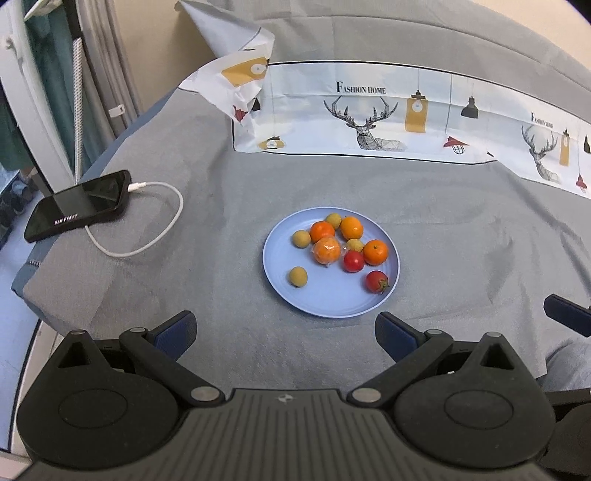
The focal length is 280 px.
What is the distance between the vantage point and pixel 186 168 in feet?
1.197

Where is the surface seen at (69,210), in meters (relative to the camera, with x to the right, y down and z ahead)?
(-0.256, -0.044, 0.246)

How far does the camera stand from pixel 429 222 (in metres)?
0.446

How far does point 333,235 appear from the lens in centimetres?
40.8

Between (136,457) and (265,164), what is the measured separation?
56.5 centimetres

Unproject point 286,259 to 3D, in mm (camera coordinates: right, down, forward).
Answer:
(-2, 18, 399)

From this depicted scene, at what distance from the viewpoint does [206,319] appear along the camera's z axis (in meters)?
0.339

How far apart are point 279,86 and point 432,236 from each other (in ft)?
1.628

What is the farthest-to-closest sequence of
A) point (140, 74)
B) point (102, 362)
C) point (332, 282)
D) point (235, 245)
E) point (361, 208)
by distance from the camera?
point (140, 74)
point (361, 208)
point (235, 245)
point (332, 282)
point (102, 362)

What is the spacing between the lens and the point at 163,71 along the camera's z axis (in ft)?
2.439

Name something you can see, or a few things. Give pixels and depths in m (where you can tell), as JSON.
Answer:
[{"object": "light blue plate", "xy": [325, 300], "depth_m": 0.360}, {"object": "black phone", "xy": [79, 204], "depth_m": 0.252}, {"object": "white charging cable", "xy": [182, 203]}]

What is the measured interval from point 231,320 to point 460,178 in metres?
0.555

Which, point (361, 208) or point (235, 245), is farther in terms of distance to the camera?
point (361, 208)

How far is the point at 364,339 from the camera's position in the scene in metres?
0.323

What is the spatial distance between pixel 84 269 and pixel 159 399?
0.238 metres

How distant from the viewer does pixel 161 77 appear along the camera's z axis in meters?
0.763

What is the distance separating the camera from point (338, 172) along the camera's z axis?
53.9 cm

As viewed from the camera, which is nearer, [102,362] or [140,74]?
[102,362]
